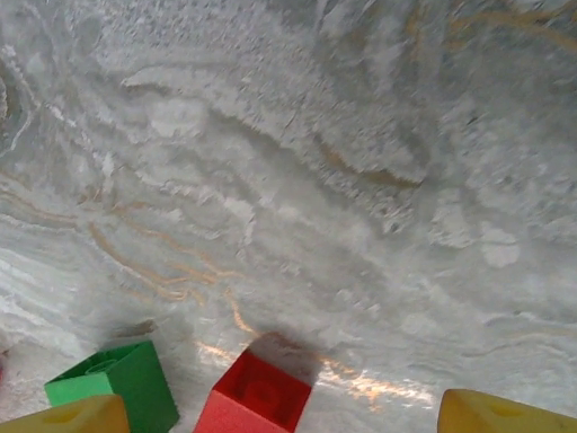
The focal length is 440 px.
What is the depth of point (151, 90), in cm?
17.0
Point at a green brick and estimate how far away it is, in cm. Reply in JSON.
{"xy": [127, 371], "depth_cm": 17.2}
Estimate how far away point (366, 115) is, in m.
0.150
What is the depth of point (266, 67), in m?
0.156
